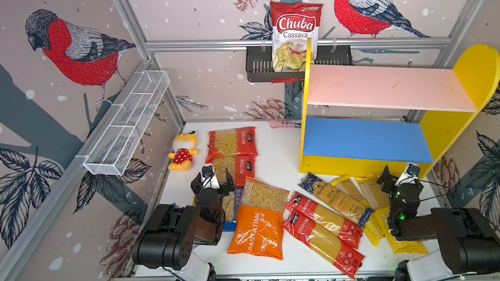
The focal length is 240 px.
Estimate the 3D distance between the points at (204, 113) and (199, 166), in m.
0.318
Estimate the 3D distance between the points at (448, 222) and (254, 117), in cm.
97.0
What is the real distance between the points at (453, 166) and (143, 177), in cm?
124.5
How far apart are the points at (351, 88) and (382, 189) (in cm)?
38.2
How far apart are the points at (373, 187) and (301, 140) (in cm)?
36.1
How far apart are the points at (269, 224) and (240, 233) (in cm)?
10.2
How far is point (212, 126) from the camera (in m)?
1.226
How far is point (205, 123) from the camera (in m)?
1.249
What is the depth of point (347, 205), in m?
0.892
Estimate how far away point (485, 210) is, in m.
0.809
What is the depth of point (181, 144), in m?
1.053
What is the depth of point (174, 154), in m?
1.048
